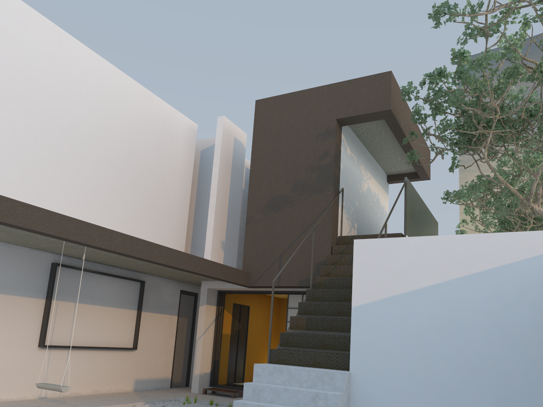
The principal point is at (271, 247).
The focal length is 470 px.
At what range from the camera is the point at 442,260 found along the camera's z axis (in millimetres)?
4985

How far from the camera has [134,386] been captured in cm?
868

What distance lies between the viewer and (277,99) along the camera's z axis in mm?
9162

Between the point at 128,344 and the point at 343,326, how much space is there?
441cm

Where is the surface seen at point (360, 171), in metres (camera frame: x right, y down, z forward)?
(1.83, -1.55, 9.60)

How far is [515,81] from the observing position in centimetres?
571

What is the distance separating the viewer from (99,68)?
8.24m

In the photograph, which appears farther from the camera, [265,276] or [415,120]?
[265,276]

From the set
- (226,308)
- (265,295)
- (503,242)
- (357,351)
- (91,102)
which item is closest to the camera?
(503,242)

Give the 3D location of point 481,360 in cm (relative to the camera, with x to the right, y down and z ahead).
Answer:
(207, 111, 461)

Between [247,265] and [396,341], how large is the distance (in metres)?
4.12

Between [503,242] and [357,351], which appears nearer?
[503,242]

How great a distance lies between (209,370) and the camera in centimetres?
935

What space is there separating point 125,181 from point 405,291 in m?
5.76

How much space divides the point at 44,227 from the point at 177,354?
5460mm

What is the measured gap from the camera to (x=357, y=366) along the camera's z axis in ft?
17.0

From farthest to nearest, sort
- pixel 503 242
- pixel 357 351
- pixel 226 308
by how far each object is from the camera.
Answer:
pixel 226 308 → pixel 357 351 → pixel 503 242

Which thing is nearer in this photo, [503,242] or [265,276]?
[503,242]

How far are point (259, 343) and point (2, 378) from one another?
578 cm

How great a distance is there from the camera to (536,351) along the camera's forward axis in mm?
4406

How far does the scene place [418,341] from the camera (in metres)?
4.93

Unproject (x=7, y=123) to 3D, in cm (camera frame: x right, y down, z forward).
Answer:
(-379, -178, 673)

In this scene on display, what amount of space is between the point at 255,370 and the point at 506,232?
3152 millimetres
